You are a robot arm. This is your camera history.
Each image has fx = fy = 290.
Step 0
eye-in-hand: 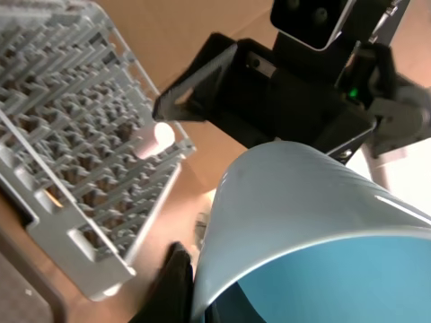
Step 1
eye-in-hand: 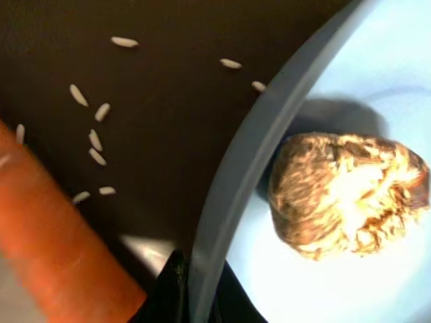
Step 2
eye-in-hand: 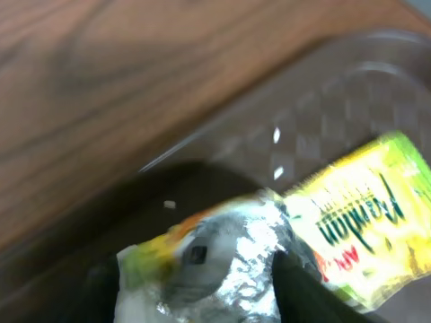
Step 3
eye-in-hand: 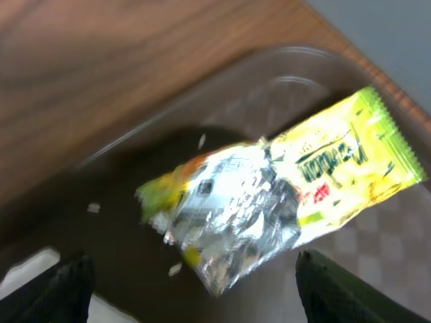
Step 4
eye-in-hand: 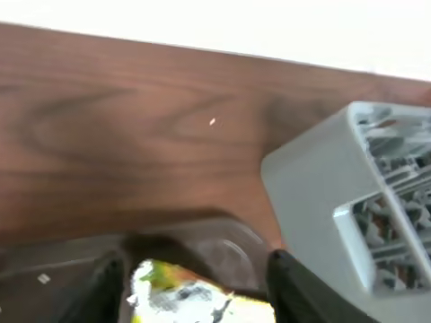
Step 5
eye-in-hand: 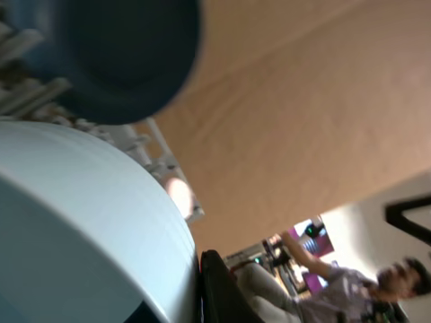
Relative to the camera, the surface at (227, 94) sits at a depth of 0.631 metres.
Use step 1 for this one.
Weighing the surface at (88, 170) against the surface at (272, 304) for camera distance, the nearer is the surface at (88, 170).
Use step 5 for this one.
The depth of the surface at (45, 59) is 0.303 metres.
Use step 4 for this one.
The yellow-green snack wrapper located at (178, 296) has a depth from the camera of 0.192 metres.
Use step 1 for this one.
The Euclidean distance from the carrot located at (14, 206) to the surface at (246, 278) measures 0.082 metres.
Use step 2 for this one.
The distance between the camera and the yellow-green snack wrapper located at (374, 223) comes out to 0.130 metres.
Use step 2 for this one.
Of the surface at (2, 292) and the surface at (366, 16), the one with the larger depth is the surface at (366, 16).
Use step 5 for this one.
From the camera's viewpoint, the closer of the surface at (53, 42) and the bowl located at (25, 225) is the bowl located at (25, 225).
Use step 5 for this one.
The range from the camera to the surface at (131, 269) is 0.050 metres.
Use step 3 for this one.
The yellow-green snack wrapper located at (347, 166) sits 0.153 metres from the camera.
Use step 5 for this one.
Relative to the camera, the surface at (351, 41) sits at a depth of 0.598 metres.
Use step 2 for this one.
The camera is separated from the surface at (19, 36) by 0.175 metres.
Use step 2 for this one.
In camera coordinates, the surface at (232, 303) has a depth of 0.078 metres.
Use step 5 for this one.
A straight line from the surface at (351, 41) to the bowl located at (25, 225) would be 0.662 metres long.
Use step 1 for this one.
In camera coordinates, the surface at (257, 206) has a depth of 0.106 metres.
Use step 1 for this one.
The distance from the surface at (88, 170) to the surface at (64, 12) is 0.045 metres.
